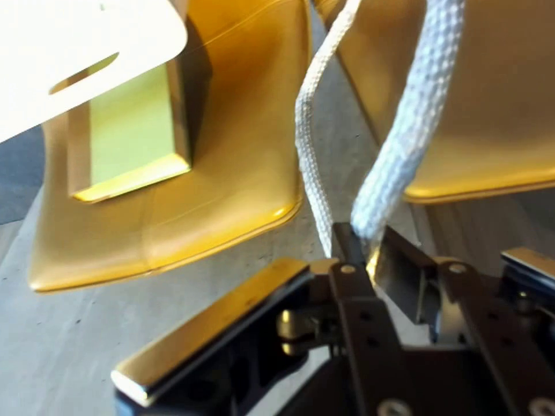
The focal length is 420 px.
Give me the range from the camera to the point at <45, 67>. 18.7 in
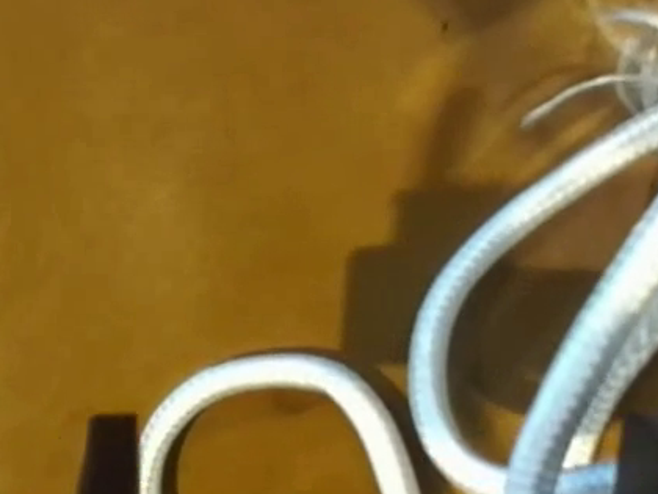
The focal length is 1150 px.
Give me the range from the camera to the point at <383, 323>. 8.7 in
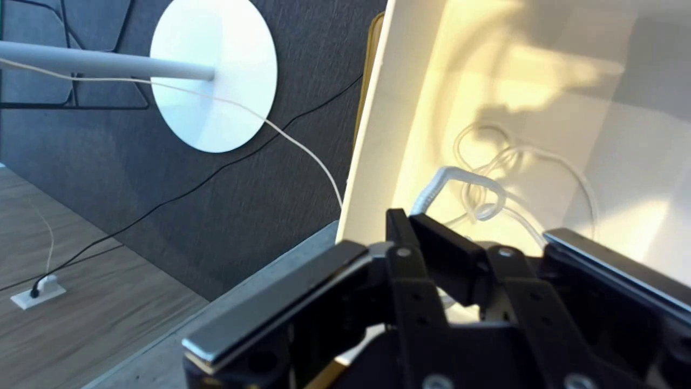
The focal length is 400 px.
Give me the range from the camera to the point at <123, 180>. 68.4 in
